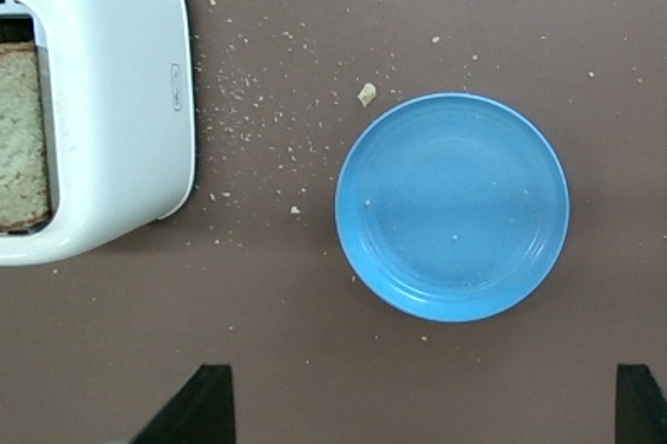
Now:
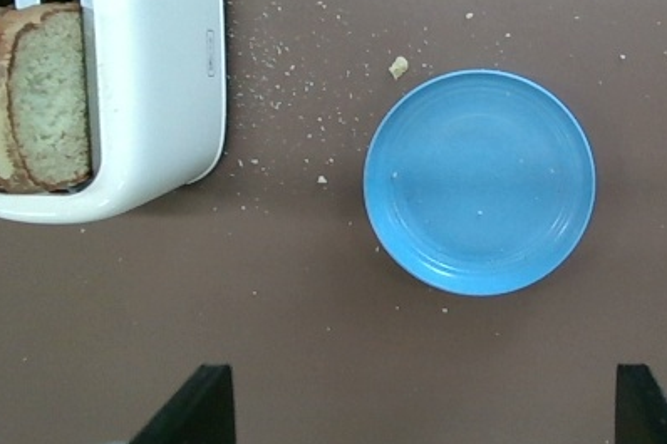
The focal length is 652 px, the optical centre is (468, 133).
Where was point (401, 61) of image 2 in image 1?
[369, 87]
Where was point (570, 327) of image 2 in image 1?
[553, 350]
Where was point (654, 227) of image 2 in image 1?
[632, 244]
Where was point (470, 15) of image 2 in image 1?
[436, 40]
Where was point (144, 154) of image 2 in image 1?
[105, 192]
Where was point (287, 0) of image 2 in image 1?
[253, 32]
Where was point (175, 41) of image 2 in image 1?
[135, 76]
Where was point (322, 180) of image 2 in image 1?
[295, 210]
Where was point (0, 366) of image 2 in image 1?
out of view
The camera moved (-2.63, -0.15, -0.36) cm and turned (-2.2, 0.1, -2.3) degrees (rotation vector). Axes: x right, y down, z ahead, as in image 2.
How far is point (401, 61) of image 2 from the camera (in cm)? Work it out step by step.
Match in image 1: (369, 87)
Lens distortion: small
With the camera's turn undone = (369, 87) rotated by (2.2, -0.1, 2.3) degrees = (370, 58)
Disparity in x = 370 - 401 = -31 px
Pixels from centre = 370 - 468 = -98 px
Depth = (focal length * move right - pixels from centre * move ahead) / disparity = (652 * (-2.63) - (-98) * (-0.36)) / (-31) = (-1714.76 - 35.28) / (-31) = -1750.04 / (-31) = 56.5 cm
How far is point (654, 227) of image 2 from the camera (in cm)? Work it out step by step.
Match in image 1: (632, 244)
Lens distortion: small
With the camera's turn undone = (632, 244) rotated by (2.2, -0.1, 2.3) degrees = (626, 225)
Disparity in x = 626 - 654 = -28 px
Pixels from centre = 626 - 468 = 158 px
Depth = (focal length * move right - pixels from centre * move ahead) / disparity = (652 * (-2.63) - 158 * (-0.36)) / (-28) = (-1714.76 - (-56.88)) / (-28) = -1657.88 / (-28) = 59.2 cm
